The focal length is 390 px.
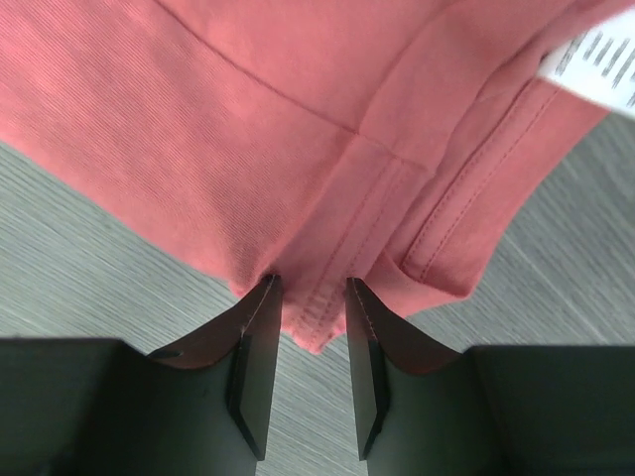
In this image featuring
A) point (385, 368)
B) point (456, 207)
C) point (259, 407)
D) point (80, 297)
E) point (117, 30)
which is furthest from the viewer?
point (80, 297)

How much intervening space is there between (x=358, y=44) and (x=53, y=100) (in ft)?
0.323

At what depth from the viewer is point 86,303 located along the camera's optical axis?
0.171 meters

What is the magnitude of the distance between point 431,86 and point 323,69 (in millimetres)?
34

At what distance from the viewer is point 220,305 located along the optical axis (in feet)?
0.565

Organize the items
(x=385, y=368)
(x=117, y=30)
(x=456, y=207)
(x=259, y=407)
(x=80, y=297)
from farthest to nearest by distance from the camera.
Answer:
(x=80, y=297), (x=456, y=207), (x=117, y=30), (x=259, y=407), (x=385, y=368)

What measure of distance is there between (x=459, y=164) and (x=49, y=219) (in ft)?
0.515

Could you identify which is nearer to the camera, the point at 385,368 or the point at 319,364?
the point at 385,368

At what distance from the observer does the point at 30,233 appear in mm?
154

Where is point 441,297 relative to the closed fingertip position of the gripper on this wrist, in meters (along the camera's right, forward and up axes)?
(0.051, 0.002, -0.005)

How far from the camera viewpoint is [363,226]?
139mm

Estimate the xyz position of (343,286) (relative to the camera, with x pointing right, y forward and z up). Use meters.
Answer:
(0.009, 0.149, -0.019)

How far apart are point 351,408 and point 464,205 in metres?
0.127

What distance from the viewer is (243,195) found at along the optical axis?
13.9 cm

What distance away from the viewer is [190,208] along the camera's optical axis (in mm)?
140

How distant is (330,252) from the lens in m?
0.144

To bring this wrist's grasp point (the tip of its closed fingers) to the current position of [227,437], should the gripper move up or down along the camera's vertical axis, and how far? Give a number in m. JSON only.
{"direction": "down", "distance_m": 0.018}

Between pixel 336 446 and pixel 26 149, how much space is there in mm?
209

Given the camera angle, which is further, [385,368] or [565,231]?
[565,231]

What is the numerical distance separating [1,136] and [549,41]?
7.02 inches

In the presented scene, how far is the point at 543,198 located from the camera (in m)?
0.148

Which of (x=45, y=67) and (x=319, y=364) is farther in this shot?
(x=319, y=364)

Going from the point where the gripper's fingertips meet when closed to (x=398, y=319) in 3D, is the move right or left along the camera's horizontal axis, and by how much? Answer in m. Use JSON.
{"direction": "right", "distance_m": 0.023}

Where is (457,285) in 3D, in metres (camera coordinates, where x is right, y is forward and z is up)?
(0.055, 0.153, -0.019)

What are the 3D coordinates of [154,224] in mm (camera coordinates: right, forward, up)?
(-62, 146, 5)

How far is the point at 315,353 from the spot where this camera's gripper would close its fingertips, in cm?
3.8

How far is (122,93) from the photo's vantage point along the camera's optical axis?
0.123 m
